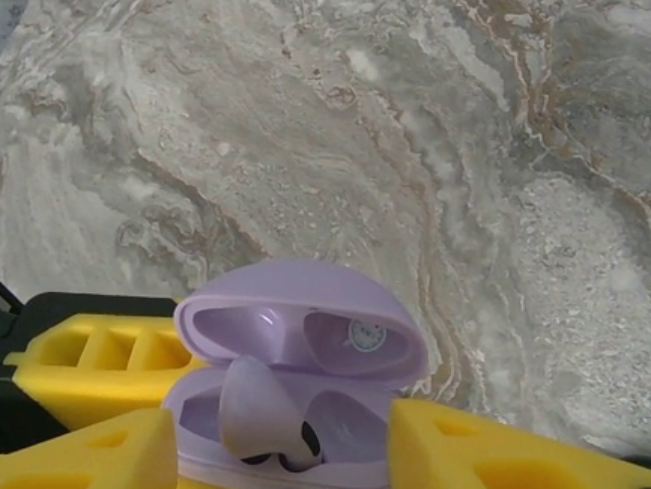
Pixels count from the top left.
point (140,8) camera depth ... 51 cm
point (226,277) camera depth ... 11 cm
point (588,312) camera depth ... 29 cm
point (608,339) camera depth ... 28 cm
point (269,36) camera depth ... 43 cm
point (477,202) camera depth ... 33 cm
